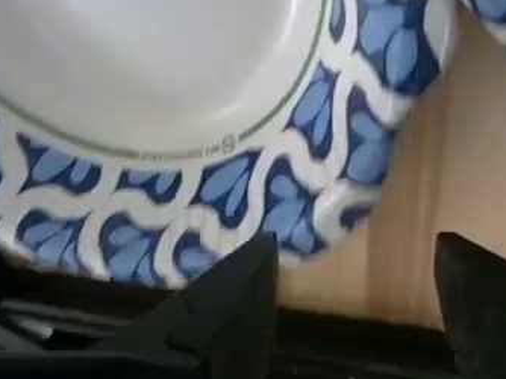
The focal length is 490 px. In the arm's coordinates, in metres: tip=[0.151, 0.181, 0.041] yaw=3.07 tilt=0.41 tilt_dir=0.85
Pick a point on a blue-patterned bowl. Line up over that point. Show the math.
Blue-patterned bowl: pixel (118, 216)
Going straight down, the gripper lands at: (362, 239)
Gap right in the image: about -0.079 m
Gap up in the image: about -0.024 m (as if seen from straight overhead; perspective puts the point's pixel above the landing spot)
Image right, in the arm's axes = (cos(yaw), sin(yaw)) = (cos(3.07), sin(3.07)) = (-0.997, 0.072)
Image up, in the arm's axes = (-sin(yaw), cos(yaw)) = (-0.072, -0.997)
Move = gap right * image right + gap up * image up = -0.079 * (-0.997, 0.072) + (-0.024) * (-0.072, -0.997) = (0.080, 0.018) m
Target = tip + move = (0.151, 0.181) + (0.080, 0.018) = (0.231, 0.199) m
Distance to move = sqrt(0.080^2 + 0.018^2) = 0.082 m
Lined up before moving (within 0.02 m)? 0.082 >= 0.02, so no
